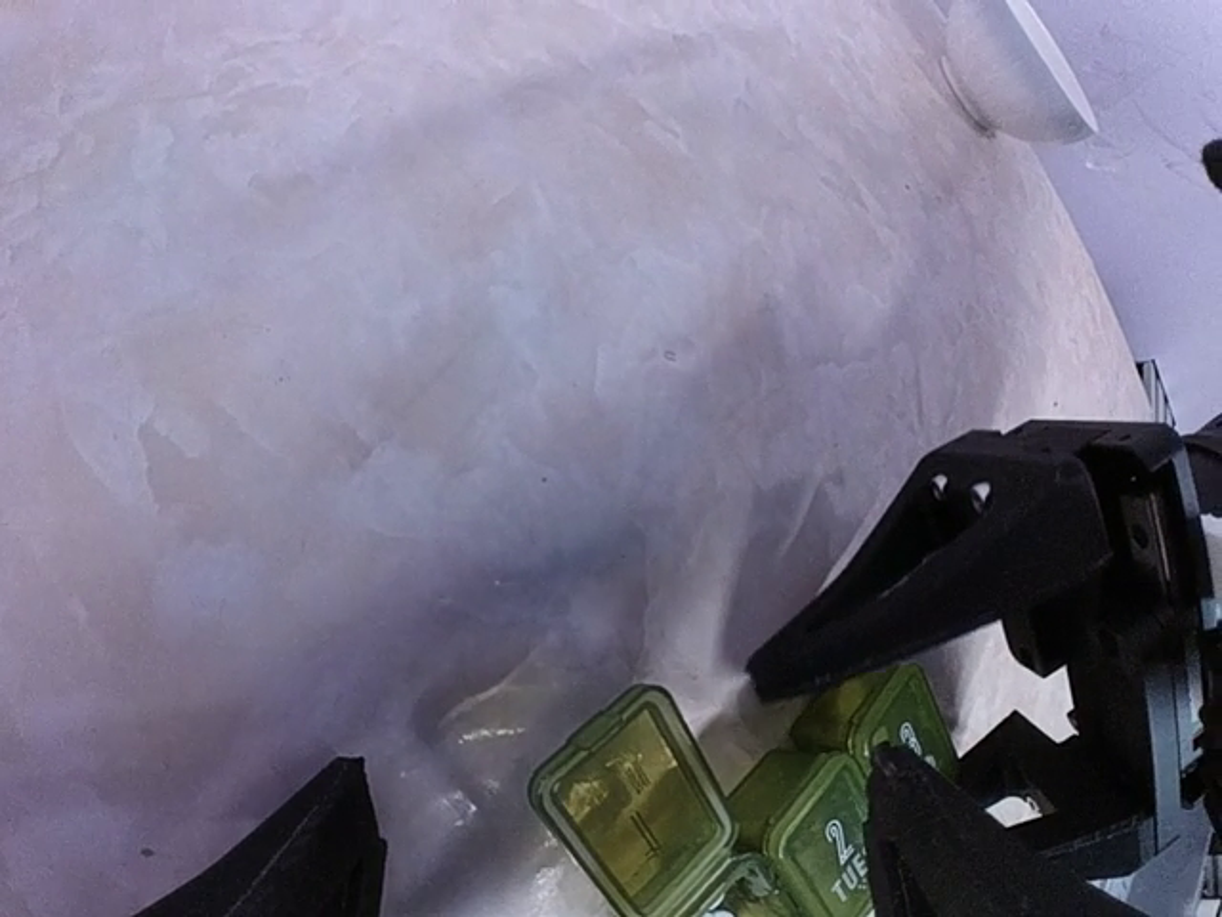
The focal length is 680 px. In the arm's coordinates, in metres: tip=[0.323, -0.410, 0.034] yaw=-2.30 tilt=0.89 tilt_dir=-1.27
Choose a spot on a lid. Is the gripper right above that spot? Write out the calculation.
Lid: at (631, 793)
Where the gripper would land: (615, 791)
Offset right in the image: about 0.002 m
Offset up in the image: about -0.001 m
Image right, in the arm's axes = (cos(yaw), sin(yaw)) = (cos(-2.30), sin(-2.30)) = (-0.666, -0.746)
Image up, in the arm's axes = (-sin(yaw), cos(yaw)) = (0.746, -0.666)
Move = offset right * image right + offset up * image up = 0.002 * (-0.666, -0.746) + (-0.001) * (0.746, -0.666) = (-0.002, -0.001) m
New position = tip + move = (0.323, -0.410) + (-0.002, -0.001) = (0.321, -0.411) m
Distance to move = sqrt((-0.002)^2 + (-0.001)^2) = 0.002 m
Lined up (within 0.02 m)? 0.002 < 0.02, so yes
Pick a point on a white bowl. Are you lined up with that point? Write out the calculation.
White bowl: at (1007, 71)
Where the gripper would land: (615, 791)
Offset right in the image: about 0.236 m
Offset up in the image: about 0.293 m
Image right, in the arm's axes = (cos(yaw), sin(yaw)) = (cos(-2.30), sin(-2.30)) = (-0.666, -0.746)
Image up, in the arm's axes = (-sin(yaw), cos(yaw)) = (0.746, -0.666)
Move = offset right * image right + offset up * image up = 0.236 * (-0.666, -0.746) + 0.293 * (0.746, -0.666) = (0.061, -0.371) m
New position = tip + move = (0.323, -0.410) + (0.061, -0.371) = (0.384, -0.781) m
Distance to move = sqrt(0.061^2 + (-0.371)^2) = 0.376 m
Lined up (within 0.02 m)? 0.376 >= 0.02, so no
